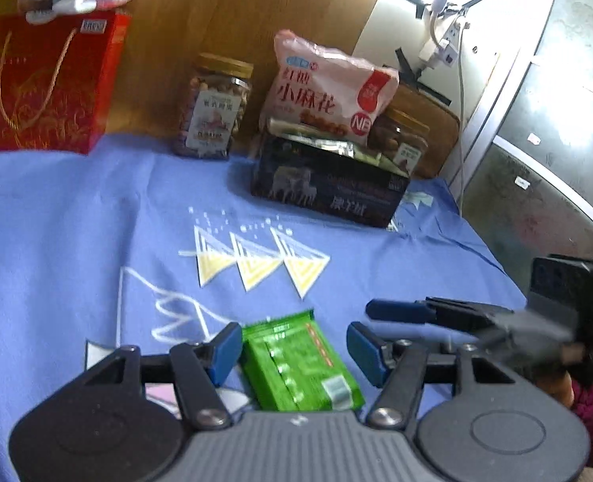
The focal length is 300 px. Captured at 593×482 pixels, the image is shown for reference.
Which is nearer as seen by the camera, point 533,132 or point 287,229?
point 287,229

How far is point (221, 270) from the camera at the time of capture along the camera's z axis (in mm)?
228

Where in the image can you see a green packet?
[300, 368]

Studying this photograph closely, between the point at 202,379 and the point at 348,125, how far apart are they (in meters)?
0.469

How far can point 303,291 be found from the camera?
245 mm

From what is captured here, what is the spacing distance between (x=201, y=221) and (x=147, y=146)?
0.669 ft

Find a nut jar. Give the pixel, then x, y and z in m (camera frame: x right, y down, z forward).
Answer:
[214, 110], at (-0.113, -0.182, 0.371)

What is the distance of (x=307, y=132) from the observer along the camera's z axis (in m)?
0.432

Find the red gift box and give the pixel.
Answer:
(49, 82)

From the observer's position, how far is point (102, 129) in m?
0.355

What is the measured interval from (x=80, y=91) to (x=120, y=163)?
115mm

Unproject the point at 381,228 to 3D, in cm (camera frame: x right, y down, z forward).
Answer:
(12.2, -1.9, 41.4)

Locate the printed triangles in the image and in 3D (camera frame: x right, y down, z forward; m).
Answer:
(256, 265), at (-0.034, 0.020, 0.250)

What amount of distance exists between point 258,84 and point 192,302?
0.401 meters

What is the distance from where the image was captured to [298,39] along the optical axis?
1.311ft

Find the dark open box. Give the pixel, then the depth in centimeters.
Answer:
(327, 189), 36.7 centimeters

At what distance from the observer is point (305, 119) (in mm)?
447

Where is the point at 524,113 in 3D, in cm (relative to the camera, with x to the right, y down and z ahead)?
(55.6, -32.6, 51.6)

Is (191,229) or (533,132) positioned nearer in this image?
(191,229)

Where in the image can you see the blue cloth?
[73,233]

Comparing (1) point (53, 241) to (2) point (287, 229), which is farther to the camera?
(2) point (287, 229)

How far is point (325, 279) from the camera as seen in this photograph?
0.881 feet

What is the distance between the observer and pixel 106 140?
348 mm
